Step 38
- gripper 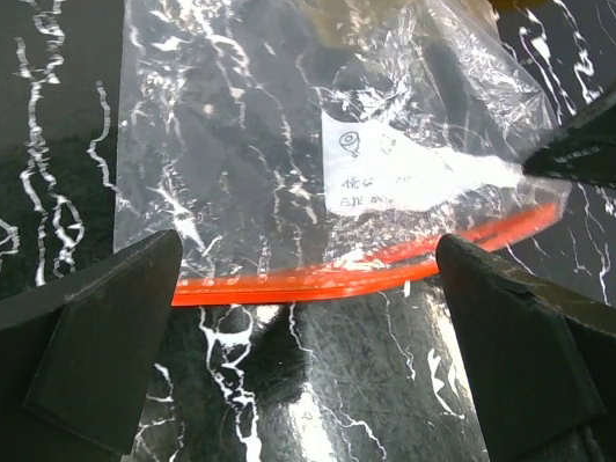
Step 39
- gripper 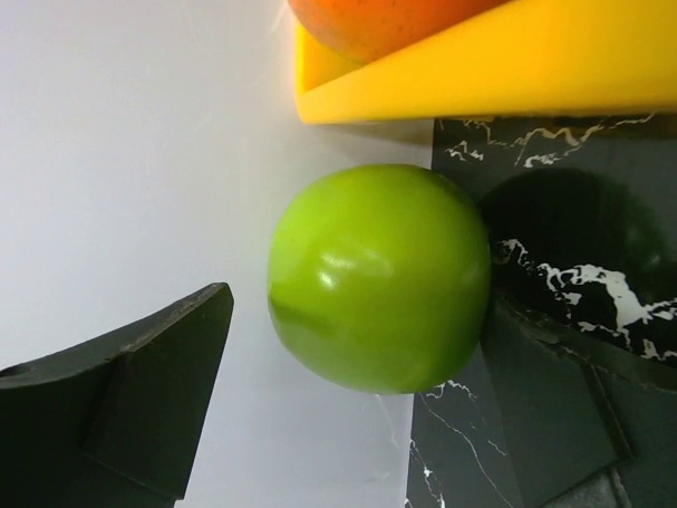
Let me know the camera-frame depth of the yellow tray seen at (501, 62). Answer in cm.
~4.8 cm
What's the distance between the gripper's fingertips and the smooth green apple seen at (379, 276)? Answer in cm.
~3.5 cm
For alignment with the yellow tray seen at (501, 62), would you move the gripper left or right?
right
